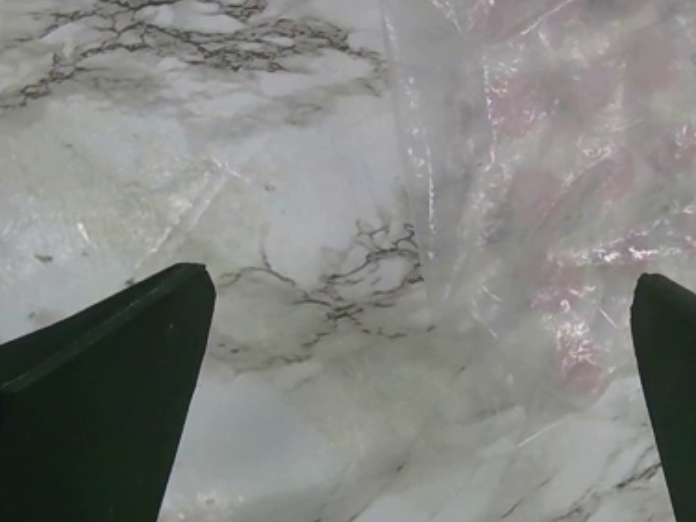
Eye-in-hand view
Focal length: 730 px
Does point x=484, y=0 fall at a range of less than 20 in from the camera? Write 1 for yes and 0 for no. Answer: 1
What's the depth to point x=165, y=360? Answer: Estimated at 132 mm.
